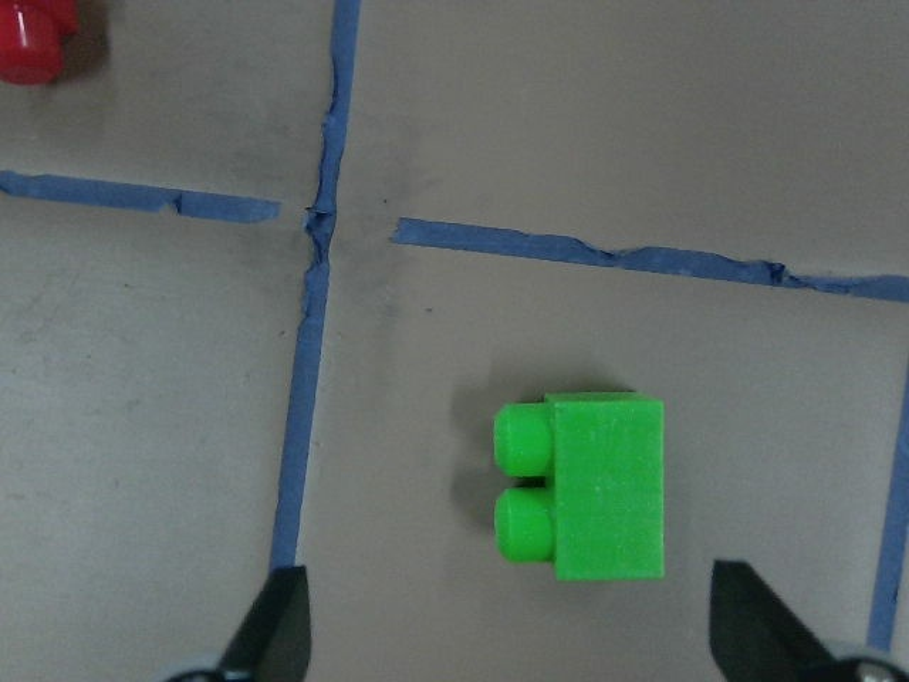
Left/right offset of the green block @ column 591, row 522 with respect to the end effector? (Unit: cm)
That's 3.4 centimetres right.

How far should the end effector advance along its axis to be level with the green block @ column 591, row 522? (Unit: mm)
67 millimetres.

